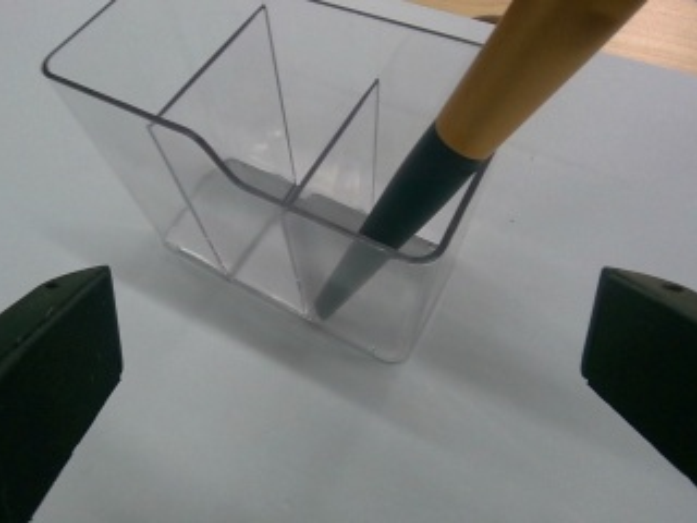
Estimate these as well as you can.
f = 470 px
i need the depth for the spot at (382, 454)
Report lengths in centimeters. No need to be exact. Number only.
18
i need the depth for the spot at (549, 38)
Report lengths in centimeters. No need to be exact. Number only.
9
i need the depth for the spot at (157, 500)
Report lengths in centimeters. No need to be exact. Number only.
17
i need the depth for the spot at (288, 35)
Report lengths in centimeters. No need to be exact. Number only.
16
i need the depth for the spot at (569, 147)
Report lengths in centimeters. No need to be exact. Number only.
24
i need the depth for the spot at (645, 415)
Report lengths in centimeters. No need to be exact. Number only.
8
